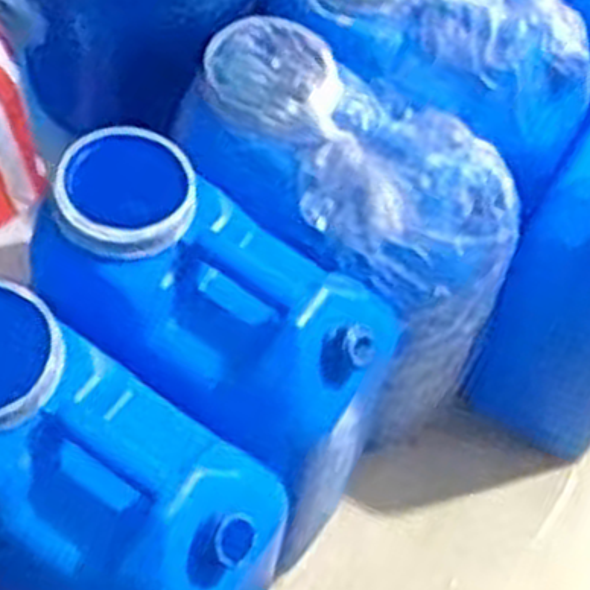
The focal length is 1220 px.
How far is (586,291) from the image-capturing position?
1218 mm

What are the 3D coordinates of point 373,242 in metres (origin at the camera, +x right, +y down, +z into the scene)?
(0.072, -0.049, 1.127)

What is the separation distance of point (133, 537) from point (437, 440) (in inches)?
24.35

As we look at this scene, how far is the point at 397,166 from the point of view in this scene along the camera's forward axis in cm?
112.4

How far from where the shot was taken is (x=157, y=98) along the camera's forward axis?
1.319 m

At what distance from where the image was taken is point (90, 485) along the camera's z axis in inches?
38.65

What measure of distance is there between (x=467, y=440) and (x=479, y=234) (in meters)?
0.458

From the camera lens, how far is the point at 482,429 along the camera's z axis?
149.6 centimetres

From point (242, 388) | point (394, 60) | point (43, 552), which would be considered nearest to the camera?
point (43, 552)

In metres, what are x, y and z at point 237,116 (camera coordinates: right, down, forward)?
(-0.055, -0.171, 1.163)

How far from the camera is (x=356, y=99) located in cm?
116.6

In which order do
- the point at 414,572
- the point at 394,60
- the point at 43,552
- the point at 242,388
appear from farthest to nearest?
the point at 414,572 → the point at 394,60 → the point at 242,388 → the point at 43,552

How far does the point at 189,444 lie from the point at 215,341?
0.385ft

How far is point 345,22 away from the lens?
1.269 meters

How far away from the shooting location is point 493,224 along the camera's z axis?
1.105 meters

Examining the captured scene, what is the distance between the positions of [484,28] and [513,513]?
594 mm

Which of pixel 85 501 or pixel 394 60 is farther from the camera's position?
pixel 394 60

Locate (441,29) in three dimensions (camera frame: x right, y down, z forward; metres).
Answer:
(0.152, -0.274, 1.242)

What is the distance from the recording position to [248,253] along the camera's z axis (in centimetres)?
109.4

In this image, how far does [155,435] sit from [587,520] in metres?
0.693

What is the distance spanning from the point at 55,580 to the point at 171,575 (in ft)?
0.341

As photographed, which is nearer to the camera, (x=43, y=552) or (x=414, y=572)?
(x=43, y=552)
